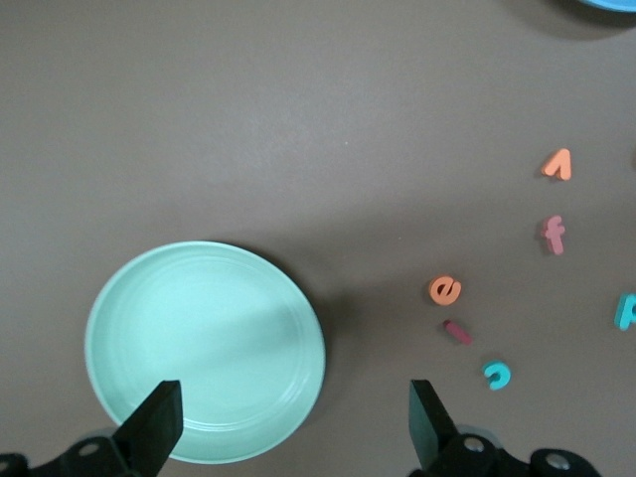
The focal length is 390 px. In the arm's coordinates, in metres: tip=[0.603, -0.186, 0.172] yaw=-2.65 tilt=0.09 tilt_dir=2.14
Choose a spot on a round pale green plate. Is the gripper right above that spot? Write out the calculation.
Round pale green plate: at (204, 315)
Going straight down, the gripper lands at: (308, 279)
Gap right in the picture ≈ -0.090 m
Gap up in the picture ≈ -0.029 m
Picture right, in the arm's axes = (cos(yaw), sin(yaw)) = (cos(-2.65), sin(-2.65)) = (-0.882, -0.472)
Picture up, in the arm's axes = (-sin(yaw), cos(yaw)) = (0.472, -0.882)
Move = gap right · picture right + gap up · picture up = -0.090 · (-0.882, -0.472) + (-0.029) · (0.472, -0.882) = (0.066, 0.068) m
Goal = tip + move = (0.603, -0.186) + (0.066, 0.068) = (0.669, -0.118) m
Distance to move = √(0.066² + 0.068²) = 0.095 m
Lined up (within 0.02 m)? 0.095 ≥ 0.02, so no
